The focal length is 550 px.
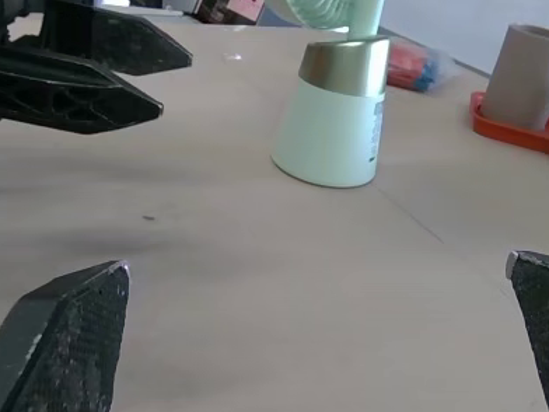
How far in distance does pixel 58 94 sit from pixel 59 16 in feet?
0.275

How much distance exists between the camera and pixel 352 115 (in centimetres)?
38.6

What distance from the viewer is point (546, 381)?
9.0cm

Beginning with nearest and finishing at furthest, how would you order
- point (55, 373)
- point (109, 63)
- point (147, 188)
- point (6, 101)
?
1. point (55, 373)
2. point (6, 101)
3. point (109, 63)
4. point (147, 188)

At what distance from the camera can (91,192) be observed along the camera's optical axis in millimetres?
343

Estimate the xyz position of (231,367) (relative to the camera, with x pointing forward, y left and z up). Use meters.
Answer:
(0.235, 0.019, -0.070)

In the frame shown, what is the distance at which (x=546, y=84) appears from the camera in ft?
1.771

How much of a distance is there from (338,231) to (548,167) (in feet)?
0.909

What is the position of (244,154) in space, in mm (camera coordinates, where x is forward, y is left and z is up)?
(428, 24, 39)

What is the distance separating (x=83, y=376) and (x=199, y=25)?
2.467 feet

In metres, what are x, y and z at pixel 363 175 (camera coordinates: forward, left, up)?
(0.407, -0.065, 0.022)

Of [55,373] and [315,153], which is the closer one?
[55,373]

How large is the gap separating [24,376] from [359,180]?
35.7cm

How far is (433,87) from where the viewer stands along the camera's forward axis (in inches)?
25.90

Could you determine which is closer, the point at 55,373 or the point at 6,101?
the point at 55,373

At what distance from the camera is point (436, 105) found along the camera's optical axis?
2.037ft

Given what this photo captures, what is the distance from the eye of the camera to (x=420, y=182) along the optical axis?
1.420ft

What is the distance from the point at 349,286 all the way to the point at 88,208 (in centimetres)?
15.9

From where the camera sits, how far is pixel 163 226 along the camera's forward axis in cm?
32.2

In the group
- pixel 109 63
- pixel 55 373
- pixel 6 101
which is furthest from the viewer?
pixel 109 63

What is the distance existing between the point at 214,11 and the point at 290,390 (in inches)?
38.42

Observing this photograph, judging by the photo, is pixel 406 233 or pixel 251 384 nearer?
pixel 251 384

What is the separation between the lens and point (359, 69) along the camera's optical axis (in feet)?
1.235
